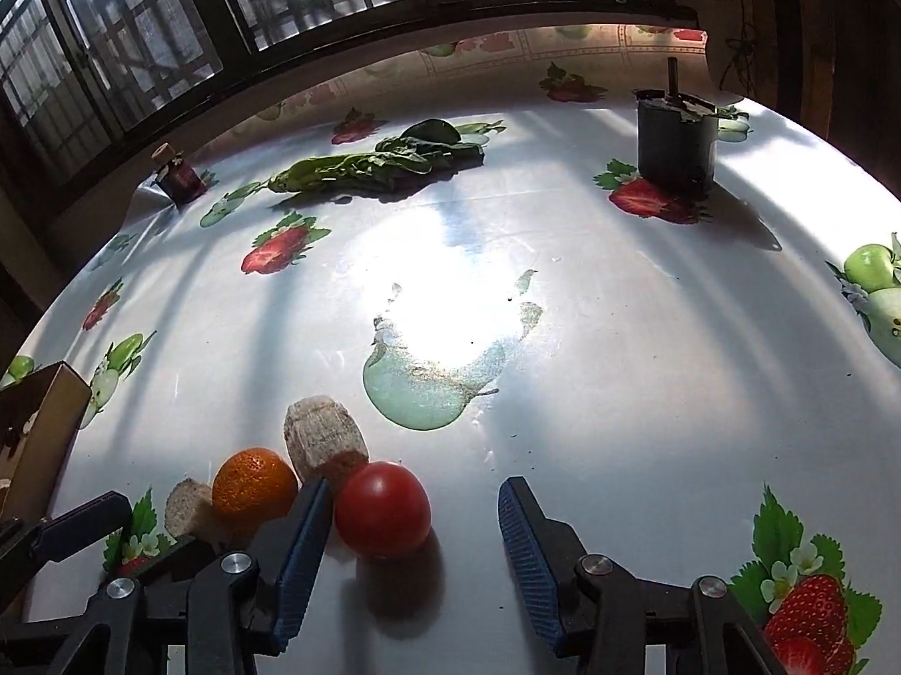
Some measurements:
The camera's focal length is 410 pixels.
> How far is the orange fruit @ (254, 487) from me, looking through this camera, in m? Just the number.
0.128
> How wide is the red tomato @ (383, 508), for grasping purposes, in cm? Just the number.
2.9
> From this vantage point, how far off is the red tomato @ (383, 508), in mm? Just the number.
114
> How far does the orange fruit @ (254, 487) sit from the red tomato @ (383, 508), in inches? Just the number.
1.9
